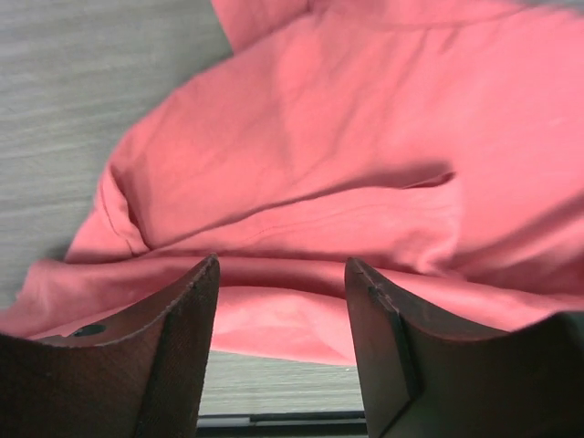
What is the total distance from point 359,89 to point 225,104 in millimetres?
68

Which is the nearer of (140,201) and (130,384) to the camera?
(130,384)

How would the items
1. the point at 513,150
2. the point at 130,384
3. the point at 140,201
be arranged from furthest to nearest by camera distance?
the point at 140,201, the point at 513,150, the point at 130,384

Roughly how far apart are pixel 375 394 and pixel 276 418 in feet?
0.93

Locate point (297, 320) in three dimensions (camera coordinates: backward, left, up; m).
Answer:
(-0.223, -0.003, -0.062)

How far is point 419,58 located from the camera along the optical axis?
16.9cm

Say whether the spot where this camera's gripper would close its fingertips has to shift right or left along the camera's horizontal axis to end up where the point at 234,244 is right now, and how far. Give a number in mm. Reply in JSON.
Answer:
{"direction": "left", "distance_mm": 33}

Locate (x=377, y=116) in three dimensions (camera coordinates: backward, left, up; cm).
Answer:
(-18.4, -4.3, 5.4)

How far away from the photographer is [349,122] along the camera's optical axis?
18.6 centimetres

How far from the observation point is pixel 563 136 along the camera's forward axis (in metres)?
0.18

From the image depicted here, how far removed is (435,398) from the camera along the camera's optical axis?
6.4 centimetres

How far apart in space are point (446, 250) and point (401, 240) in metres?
0.03

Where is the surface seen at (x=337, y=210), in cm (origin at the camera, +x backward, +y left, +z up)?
(-21.2, -2.6, 0.6)

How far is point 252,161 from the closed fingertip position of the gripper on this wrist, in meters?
0.07

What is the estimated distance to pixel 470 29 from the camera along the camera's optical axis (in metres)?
0.16

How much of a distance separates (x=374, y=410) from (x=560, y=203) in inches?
6.91

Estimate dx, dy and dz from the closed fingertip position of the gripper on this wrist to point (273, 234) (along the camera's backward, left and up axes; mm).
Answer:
(-73, 9, 10)

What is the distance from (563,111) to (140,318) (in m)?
0.21

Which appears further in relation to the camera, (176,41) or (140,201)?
(140,201)

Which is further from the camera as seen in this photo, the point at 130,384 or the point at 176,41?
the point at 176,41

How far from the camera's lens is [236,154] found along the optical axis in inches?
7.78

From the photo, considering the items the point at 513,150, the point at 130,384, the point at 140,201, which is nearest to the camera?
the point at 130,384

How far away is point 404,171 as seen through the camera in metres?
0.20

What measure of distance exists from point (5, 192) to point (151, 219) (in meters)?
0.09

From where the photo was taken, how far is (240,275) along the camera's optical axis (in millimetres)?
223

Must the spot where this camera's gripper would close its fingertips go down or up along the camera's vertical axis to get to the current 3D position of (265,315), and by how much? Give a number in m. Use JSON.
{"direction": "down", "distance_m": 0.039}

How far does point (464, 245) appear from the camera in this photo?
0.723 feet
